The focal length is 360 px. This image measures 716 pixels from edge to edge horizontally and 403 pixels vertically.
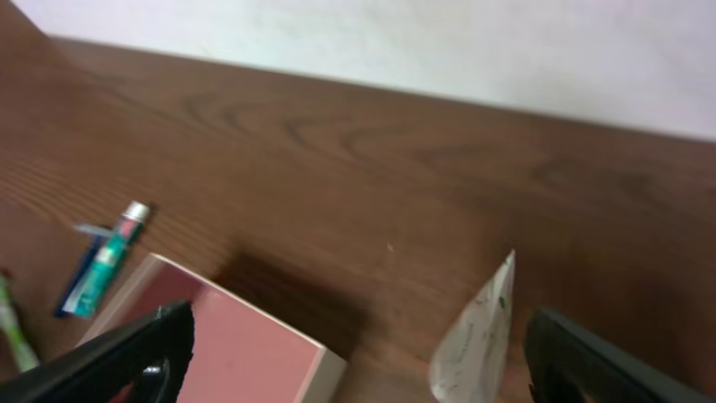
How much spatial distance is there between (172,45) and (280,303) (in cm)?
51.7

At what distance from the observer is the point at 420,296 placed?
1.193 feet

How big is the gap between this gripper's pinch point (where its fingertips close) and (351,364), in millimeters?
277

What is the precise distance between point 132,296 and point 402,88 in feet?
1.296

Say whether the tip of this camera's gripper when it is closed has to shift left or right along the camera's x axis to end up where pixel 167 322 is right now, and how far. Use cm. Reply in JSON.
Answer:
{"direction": "left", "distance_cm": 4.3}

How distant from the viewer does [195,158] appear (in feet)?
1.693

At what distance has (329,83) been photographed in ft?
1.779

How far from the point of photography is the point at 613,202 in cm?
37.7

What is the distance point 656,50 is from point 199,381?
52.8cm

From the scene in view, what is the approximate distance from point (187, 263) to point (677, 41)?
535 millimetres

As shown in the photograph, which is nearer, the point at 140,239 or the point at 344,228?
the point at 344,228

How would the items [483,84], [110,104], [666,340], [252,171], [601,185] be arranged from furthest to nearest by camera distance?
[110,104] > [252,171] > [483,84] > [601,185] > [666,340]

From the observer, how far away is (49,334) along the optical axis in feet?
1.358

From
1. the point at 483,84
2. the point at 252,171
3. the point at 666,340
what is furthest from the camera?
the point at 252,171

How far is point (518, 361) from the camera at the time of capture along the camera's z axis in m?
0.320

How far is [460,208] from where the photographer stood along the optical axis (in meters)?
0.404

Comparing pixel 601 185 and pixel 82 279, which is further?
pixel 82 279

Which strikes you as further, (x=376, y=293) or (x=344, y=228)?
(x=344, y=228)

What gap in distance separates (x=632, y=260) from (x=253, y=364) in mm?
381

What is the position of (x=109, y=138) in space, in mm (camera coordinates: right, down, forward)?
(-389, -98, 571)

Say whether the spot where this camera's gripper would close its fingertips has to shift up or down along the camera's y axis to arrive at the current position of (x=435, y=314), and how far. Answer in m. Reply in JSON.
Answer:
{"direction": "down", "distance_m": 0.076}

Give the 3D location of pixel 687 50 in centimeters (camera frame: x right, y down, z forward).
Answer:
(28.9, -12.9, 31.3)

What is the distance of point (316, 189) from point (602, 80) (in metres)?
0.331

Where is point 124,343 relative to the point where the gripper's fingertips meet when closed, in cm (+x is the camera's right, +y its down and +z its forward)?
(-4.6, -0.6, -2.3)

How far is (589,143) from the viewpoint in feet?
1.363

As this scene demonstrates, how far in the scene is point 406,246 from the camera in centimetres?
39.2

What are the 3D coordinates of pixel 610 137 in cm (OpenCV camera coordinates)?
(29.4, -7.2, 41.4)
